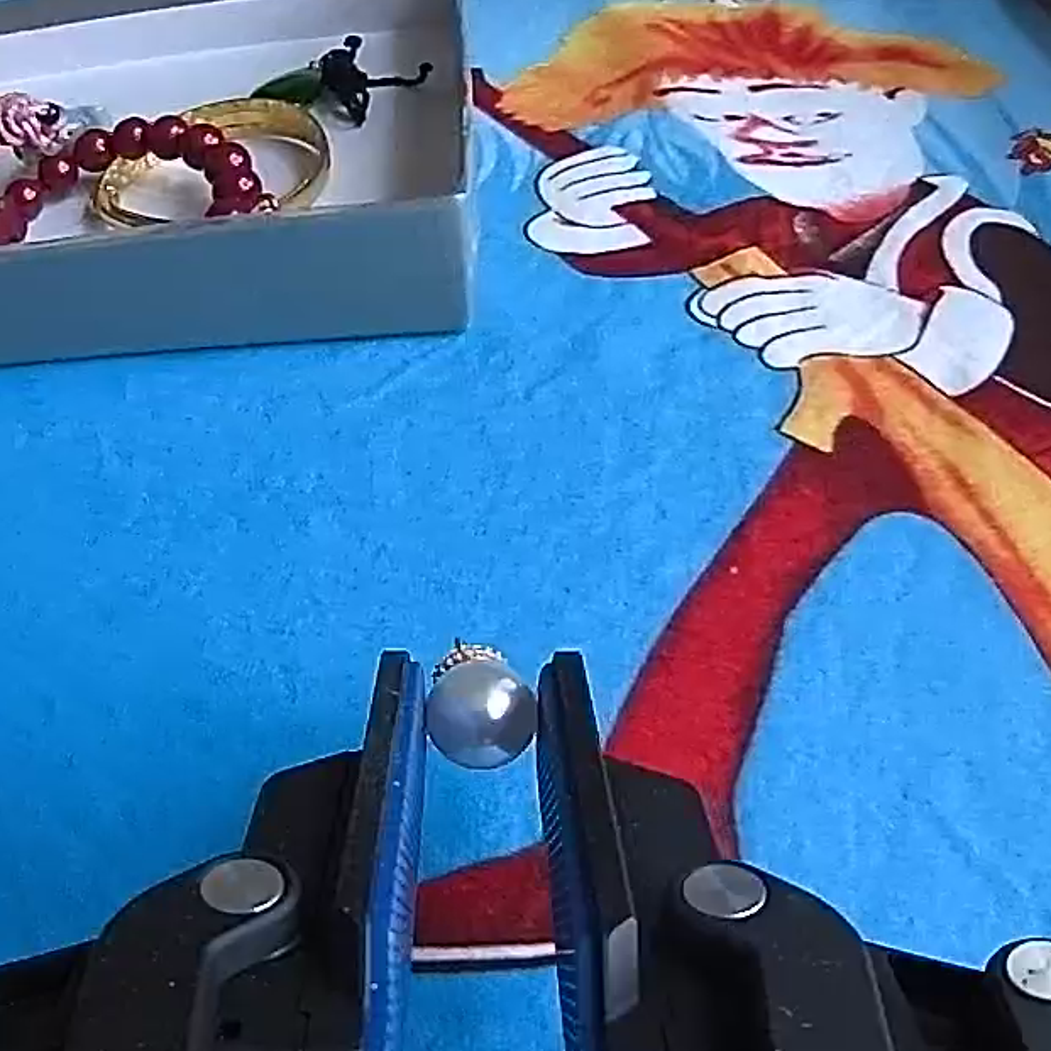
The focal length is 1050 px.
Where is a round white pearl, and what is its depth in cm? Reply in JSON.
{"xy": [481, 709], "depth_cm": 11.9}
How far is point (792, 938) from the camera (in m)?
0.067
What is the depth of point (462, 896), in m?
0.135
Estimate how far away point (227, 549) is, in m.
0.181
